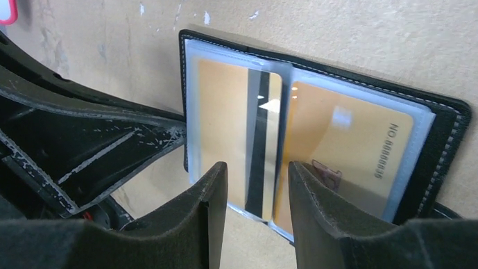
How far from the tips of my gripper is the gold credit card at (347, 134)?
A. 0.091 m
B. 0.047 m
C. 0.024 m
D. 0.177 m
B

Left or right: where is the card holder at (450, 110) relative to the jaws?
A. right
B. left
A

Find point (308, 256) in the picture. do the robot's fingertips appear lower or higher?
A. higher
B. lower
A

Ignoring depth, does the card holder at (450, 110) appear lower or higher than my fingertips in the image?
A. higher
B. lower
A

